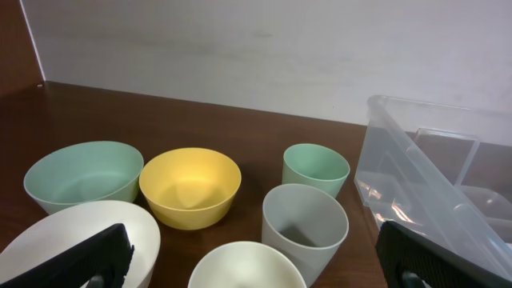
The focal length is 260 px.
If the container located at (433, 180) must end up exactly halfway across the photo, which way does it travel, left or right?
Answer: left
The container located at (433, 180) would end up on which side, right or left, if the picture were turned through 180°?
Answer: left
